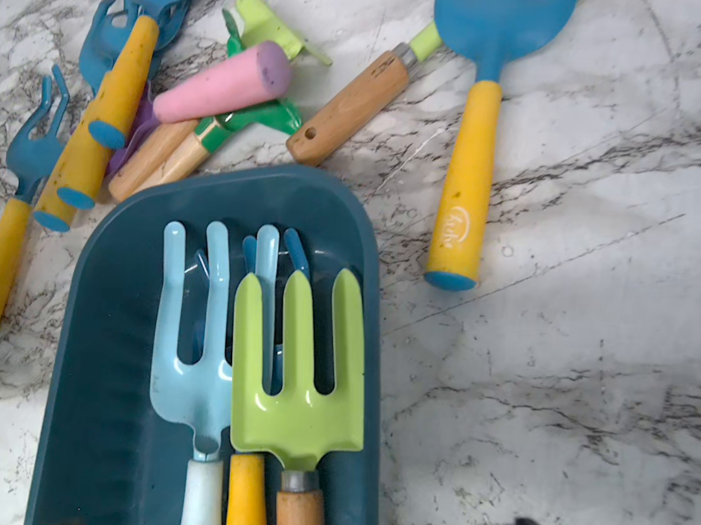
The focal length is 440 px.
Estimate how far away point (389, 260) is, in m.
0.251
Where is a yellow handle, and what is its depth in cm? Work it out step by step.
Location: (453, 264)
Opposite edges: (449, 289), (481, 81)
Size in the image = √((481 - 449)² + (289 - 81)²) = 210 px
True size ≈ 10.6 cm
Distance from the camera = focal length · true size / size in the image = 440 · 10.6 / 210 = 22.2 cm
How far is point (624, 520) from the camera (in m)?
0.183
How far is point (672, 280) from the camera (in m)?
0.200
